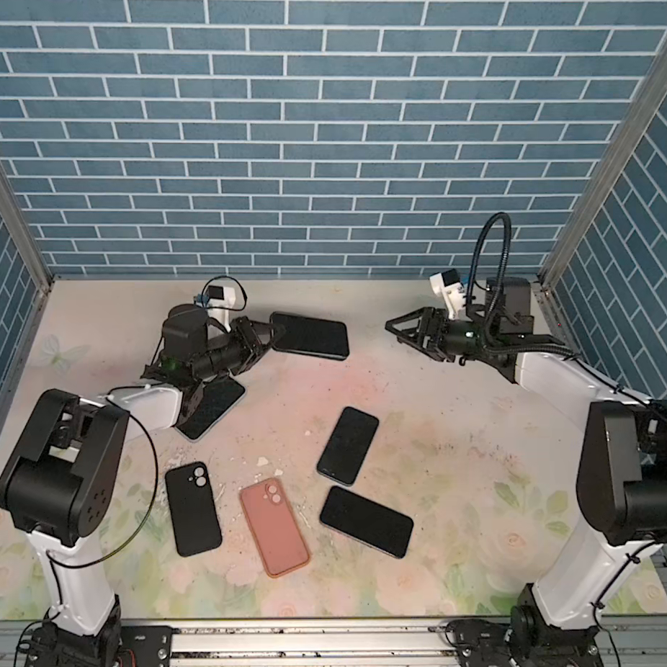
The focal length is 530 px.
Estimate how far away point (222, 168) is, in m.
1.05
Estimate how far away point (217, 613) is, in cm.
79.2
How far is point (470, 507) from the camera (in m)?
0.90
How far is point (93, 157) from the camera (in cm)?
103.0
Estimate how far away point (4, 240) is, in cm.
112.7
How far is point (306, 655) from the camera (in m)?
0.77
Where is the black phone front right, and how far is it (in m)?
(381, 527), 0.895 m
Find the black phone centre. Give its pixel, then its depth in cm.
(341, 459), 94.2 cm
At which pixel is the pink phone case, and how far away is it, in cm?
(280, 542), 85.7 cm
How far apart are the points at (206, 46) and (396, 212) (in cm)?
50.2
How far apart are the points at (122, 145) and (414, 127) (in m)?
0.55
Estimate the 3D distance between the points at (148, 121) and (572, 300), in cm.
98.7
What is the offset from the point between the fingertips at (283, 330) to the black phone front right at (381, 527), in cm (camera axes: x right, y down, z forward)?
16.5, 33.2, -1.6
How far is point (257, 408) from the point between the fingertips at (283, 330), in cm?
19.6
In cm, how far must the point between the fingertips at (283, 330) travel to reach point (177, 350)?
22.1
